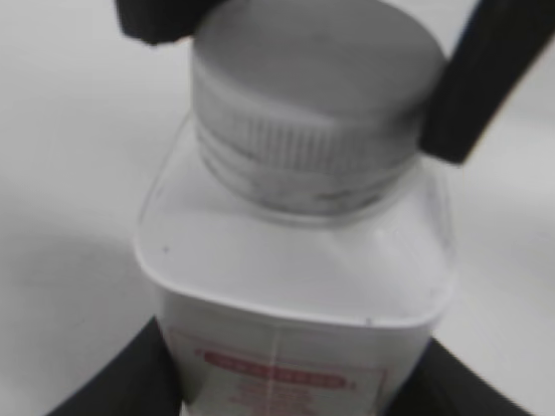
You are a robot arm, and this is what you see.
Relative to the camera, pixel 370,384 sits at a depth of 9 cm.
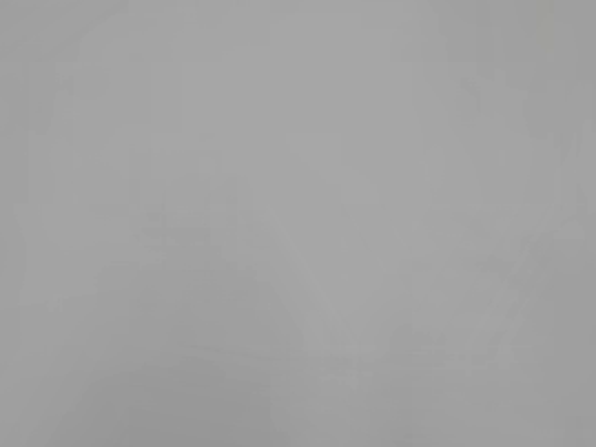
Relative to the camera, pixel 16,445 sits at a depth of 42 cm.
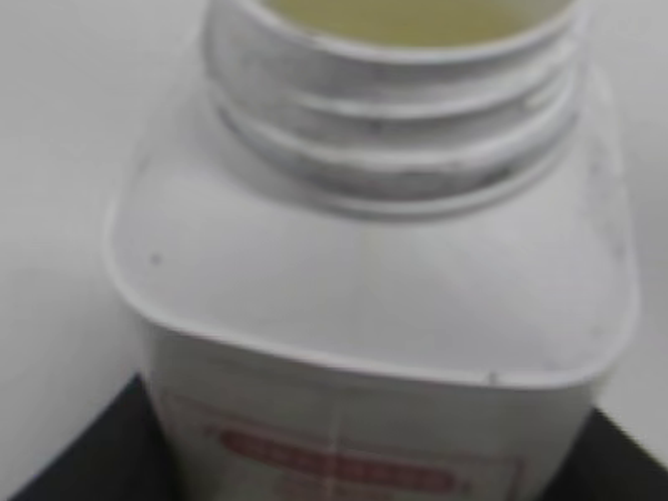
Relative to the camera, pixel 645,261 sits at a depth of 20 cm.
